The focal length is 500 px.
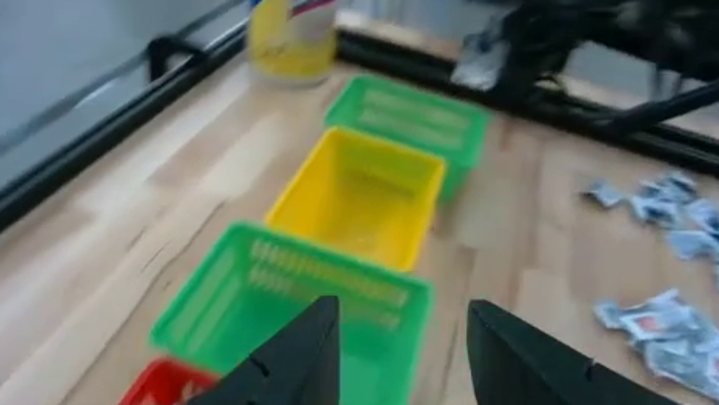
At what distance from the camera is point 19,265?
37.0 cm

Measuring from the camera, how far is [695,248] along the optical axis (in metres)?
0.507

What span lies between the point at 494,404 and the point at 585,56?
896 mm

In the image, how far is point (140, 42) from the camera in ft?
8.207

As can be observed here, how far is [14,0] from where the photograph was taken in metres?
2.610

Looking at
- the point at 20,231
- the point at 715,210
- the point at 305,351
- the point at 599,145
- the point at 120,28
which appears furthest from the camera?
the point at 120,28

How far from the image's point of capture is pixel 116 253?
0.393 meters

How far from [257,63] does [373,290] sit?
0.378 metres

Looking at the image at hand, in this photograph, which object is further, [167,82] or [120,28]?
[120,28]

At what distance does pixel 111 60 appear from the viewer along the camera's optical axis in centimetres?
233.4

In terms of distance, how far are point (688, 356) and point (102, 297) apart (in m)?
0.458

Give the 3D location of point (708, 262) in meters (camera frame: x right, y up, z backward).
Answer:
(0.358, -0.062, -0.500)

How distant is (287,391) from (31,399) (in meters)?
0.317

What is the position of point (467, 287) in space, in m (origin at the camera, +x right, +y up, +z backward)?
(0.093, -0.073, -0.425)

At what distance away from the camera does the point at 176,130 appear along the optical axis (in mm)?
528

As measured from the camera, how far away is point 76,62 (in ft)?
7.461

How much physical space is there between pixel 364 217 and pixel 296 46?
24.7 centimetres

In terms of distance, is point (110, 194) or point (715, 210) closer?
point (110, 194)

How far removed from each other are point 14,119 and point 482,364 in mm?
2276

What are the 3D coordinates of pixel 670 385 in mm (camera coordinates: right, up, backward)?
(244, -144, -377)

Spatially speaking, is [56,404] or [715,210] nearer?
[56,404]

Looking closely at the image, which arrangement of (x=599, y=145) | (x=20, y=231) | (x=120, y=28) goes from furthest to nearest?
(x=120, y=28)
(x=599, y=145)
(x=20, y=231)

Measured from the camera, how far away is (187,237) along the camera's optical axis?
417mm
